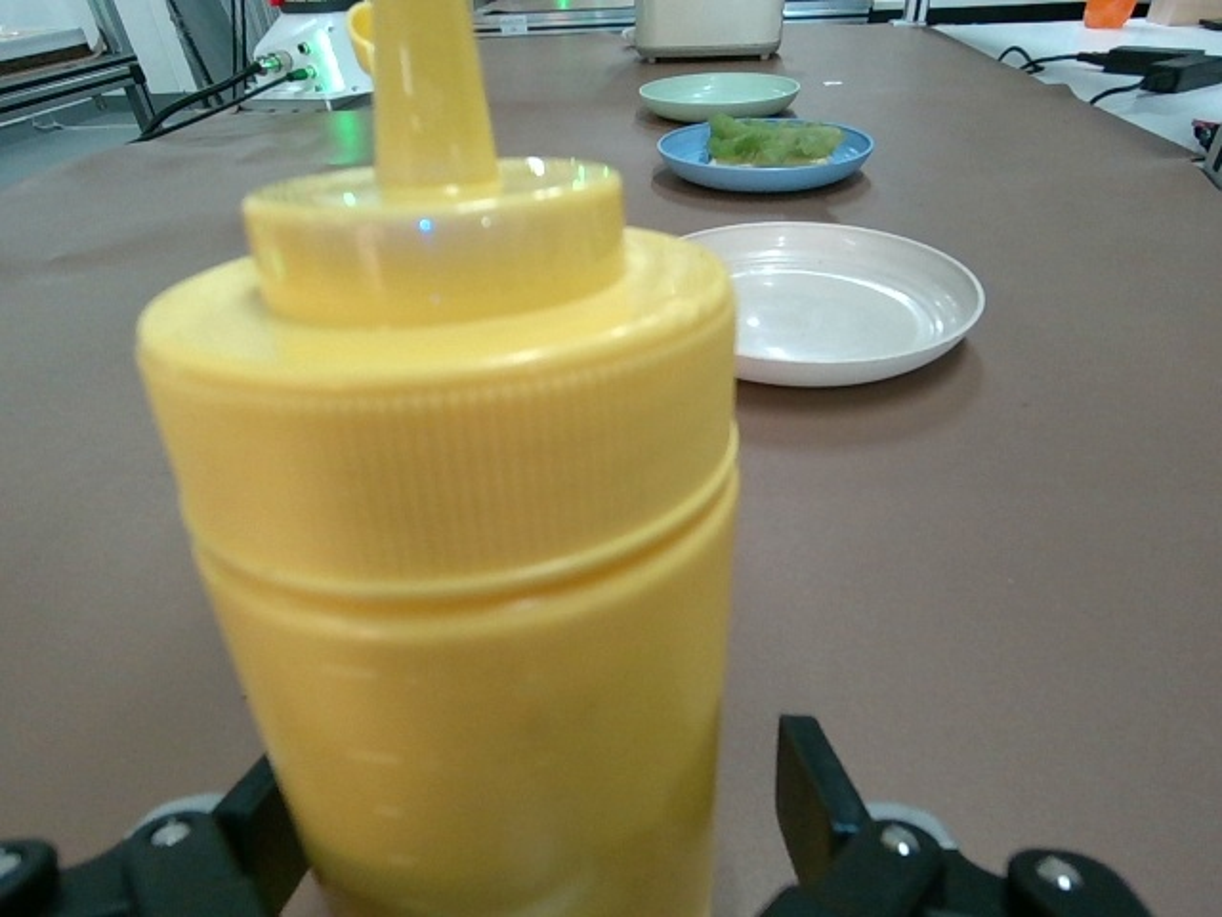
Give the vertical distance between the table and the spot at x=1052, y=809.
0 millimeters
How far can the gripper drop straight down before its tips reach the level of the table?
51 millimeters
